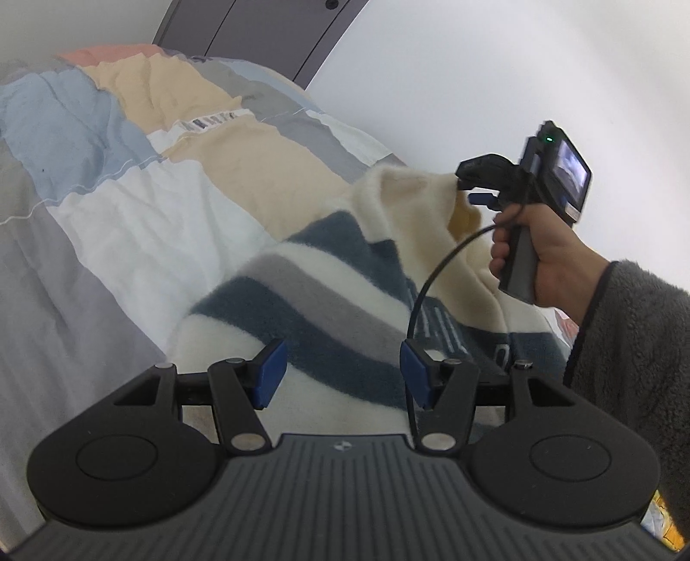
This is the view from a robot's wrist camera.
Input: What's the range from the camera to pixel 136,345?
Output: around 5.8 in
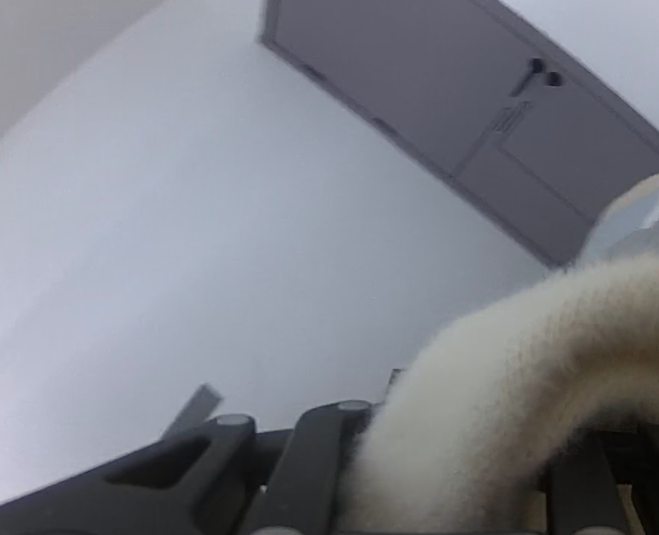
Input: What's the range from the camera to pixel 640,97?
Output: around 55.0 in
